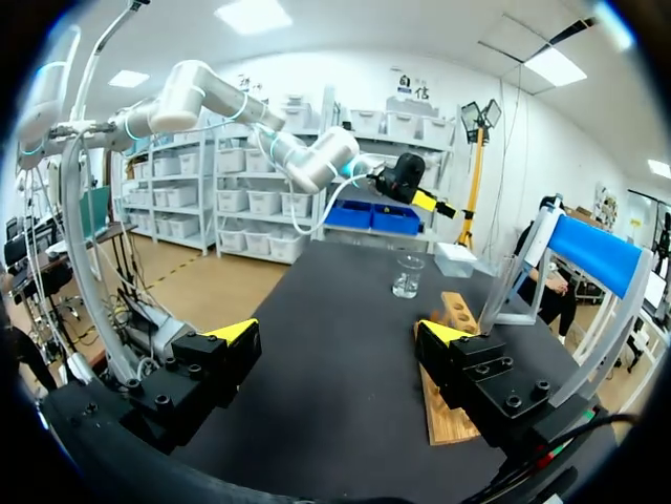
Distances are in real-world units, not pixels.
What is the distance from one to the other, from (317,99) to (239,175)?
48.48 inches

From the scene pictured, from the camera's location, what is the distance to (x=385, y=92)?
1.999 metres

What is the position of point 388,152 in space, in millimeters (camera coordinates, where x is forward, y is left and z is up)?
(2108, -500, 952)

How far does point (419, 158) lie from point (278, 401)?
521mm

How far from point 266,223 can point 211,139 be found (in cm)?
122.0

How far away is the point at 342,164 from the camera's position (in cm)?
52.9

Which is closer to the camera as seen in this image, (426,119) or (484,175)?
(426,119)

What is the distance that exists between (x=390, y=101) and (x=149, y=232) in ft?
12.503

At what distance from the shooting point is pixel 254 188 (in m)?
2.476

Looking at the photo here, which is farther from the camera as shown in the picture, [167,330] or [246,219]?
[246,219]

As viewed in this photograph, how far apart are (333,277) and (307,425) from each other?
39.1cm

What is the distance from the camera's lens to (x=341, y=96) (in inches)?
81.96

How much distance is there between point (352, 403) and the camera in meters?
0.228

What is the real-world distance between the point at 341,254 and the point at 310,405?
0.527 metres

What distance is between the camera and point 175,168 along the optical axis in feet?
7.443

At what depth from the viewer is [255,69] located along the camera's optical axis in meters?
2.056

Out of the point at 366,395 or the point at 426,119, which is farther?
the point at 426,119

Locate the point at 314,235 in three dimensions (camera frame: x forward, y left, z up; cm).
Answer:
(207.5, 24.3, 9.1)

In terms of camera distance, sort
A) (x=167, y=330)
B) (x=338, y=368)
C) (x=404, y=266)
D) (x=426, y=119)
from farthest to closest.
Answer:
(x=426, y=119) > (x=167, y=330) > (x=404, y=266) > (x=338, y=368)

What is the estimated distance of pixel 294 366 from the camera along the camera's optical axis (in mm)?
281

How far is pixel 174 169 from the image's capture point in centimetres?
225.8

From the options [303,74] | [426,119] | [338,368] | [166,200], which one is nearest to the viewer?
[338,368]

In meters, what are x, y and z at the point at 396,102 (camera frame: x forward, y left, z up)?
(2.012, -0.626, 1.568)
